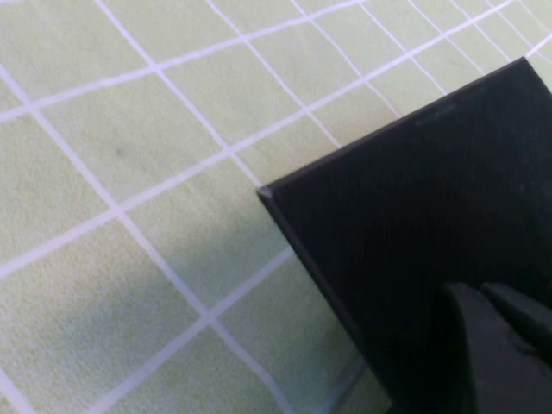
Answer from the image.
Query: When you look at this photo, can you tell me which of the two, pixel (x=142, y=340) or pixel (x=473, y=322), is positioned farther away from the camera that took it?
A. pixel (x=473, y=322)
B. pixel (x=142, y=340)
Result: B.
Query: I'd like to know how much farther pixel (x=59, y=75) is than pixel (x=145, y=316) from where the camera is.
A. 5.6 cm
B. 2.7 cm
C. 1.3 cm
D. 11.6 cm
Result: B.
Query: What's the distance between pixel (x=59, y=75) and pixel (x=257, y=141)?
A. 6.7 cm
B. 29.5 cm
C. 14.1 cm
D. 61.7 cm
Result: A.
